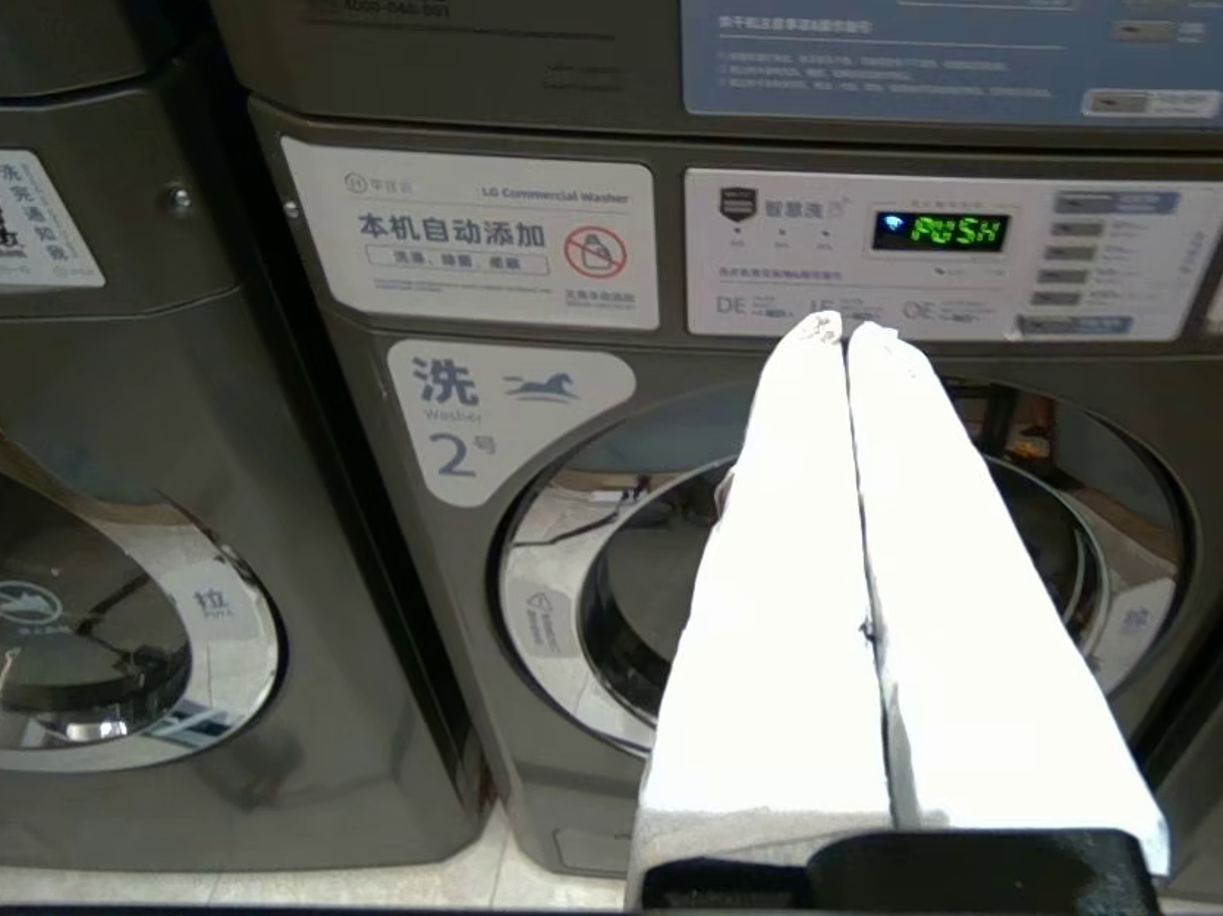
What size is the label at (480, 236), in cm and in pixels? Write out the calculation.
True span ≈ 18.8 cm
Opposite edges: (308, 224), (654, 250)
Apparent span = √((654 − 308)² + (250 − 224)²) = 347 px
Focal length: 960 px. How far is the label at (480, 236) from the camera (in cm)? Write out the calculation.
Depth = focal length × true span / apparent span = 960 × 18.8 / 347 = 52.0 cm
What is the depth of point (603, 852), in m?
1.09
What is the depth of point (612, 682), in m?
0.83
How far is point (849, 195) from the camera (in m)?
0.49
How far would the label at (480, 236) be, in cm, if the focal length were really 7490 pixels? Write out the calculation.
Depth = focal length × true span / apparent span = 7490 × 18.8 / 347 = 405.8 cm
